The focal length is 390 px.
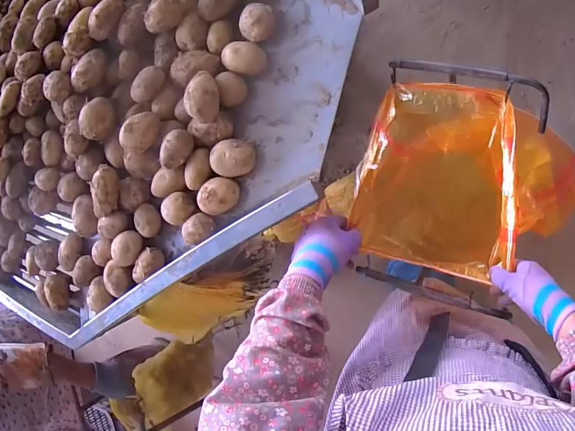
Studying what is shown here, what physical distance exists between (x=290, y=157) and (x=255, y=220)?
0.104 meters

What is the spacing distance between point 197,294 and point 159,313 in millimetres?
135

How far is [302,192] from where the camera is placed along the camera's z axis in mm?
478

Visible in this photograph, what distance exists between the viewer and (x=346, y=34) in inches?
19.24

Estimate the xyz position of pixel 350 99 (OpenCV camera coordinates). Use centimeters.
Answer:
(19.5, -39.2, 125.0)

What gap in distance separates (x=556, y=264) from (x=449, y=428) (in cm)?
107.5

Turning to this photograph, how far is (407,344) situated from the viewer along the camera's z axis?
20.06 inches

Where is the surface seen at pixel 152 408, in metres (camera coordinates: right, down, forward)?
(-0.362, 0.436, 0.814)

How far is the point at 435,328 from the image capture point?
1.645 ft

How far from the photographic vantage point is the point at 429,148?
57.1 centimetres

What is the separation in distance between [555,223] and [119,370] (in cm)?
96.4

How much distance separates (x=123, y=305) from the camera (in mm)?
566

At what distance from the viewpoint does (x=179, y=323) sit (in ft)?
2.731

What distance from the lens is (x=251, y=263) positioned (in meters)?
0.770

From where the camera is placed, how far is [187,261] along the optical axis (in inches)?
20.86

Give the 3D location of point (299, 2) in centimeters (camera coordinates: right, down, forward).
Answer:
(-0.6, -30.9, 50.8)
